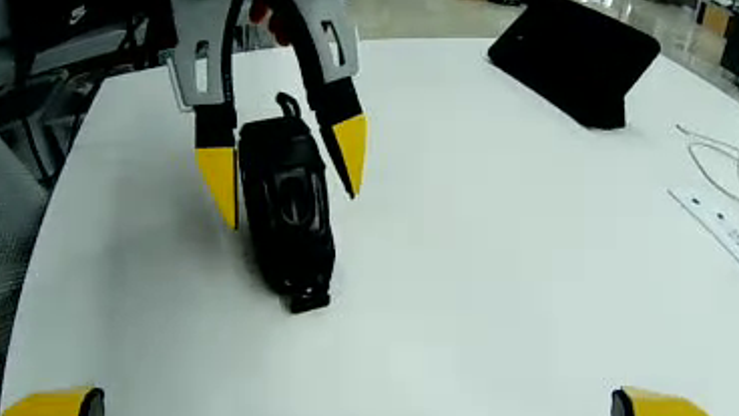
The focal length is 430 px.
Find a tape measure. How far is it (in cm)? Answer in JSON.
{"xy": [290, 208], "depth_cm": 22.3}
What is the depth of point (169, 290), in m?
0.25
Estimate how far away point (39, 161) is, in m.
1.11
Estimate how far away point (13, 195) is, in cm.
28.3
